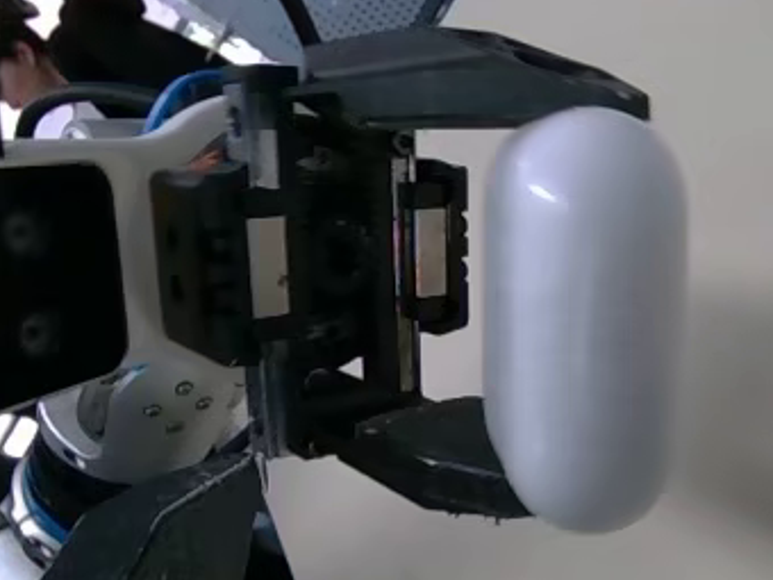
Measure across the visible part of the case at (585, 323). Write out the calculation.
Actual span ≈ 5.4 cm
Edges: (585, 110), (585, 531)
Span in the image = 531 - 110 = 421 px
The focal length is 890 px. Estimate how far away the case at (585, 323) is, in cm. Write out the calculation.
Distance from the camera = focal length × actual span / span in the image = 890 × 5.4 / 421 = 11.4 cm
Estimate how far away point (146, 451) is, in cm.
29.9
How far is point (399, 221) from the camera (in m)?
0.18
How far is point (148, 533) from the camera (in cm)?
7.3
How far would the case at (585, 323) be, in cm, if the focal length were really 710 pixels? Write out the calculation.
Distance from the camera = focal length × actual span / span in the image = 710 × 5.4 / 421 = 9.1 cm
